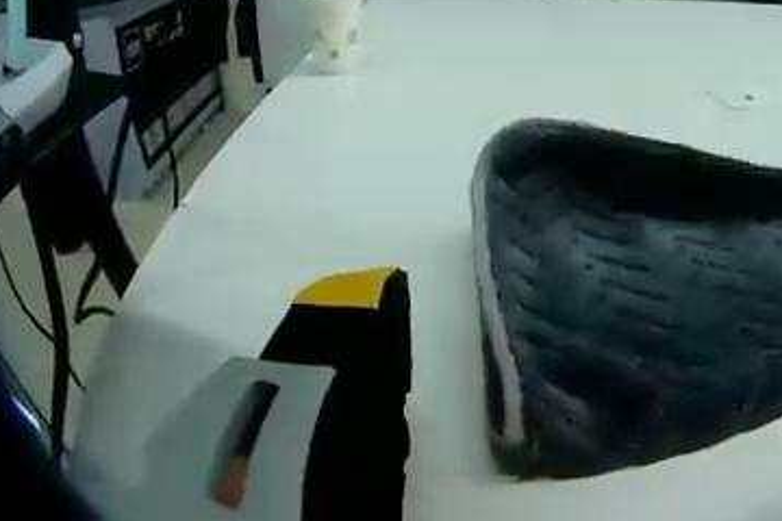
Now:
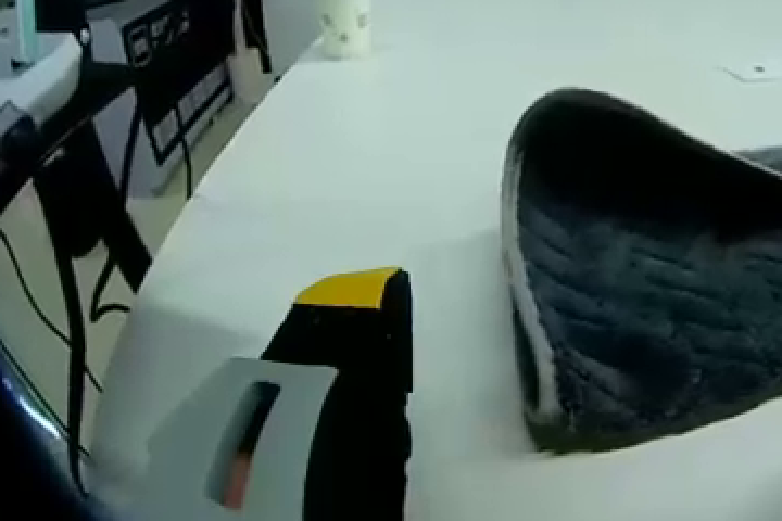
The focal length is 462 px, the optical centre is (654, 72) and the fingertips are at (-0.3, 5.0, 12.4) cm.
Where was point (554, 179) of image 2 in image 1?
[525, 210]
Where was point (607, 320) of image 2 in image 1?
[574, 349]
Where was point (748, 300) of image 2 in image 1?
[718, 334]
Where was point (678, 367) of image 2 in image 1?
[644, 398]
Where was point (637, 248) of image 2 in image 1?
[608, 279]
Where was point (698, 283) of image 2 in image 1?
[668, 315]
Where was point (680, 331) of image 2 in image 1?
[648, 362]
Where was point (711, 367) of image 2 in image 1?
[676, 399]
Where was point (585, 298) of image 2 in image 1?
[554, 328]
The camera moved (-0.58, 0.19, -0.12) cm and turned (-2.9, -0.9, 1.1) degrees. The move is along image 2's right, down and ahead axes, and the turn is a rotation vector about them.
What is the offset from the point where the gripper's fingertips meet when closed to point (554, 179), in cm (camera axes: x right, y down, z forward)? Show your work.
Match in image 1: (525, 210)
Lens distortion: too large to triangulate
Depth by eye ≈ 20.7 cm
Right of the camera ≈ -4.6 cm
Down from the camera ≈ 5.0 cm
From the fingertips = (right, down, depth) − fingertips = (-4.6, 5.0, 20.7) − (-0.3, 5.0, 12.4) = (-4.3, 0.0, 8.3) cm
Would closing now pinch that exact spot? no
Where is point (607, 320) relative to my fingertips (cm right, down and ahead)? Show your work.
Match in image 1: (574, 349)
Lens distortion: too large to triangulate
Depth by eye ≈ 14.9 cm
Right of the camera ≈ -1.7 cm
Down from the camera ≈ 8.9 cm
From the fingertips = (right, down, depth) − fingertips = (-1.7, 8.9, 14.9) − (-0.3, 5.0, 12.4) = (-1.4, 3.9, 2.5) cm
Would closing now pinch that exact spot? no
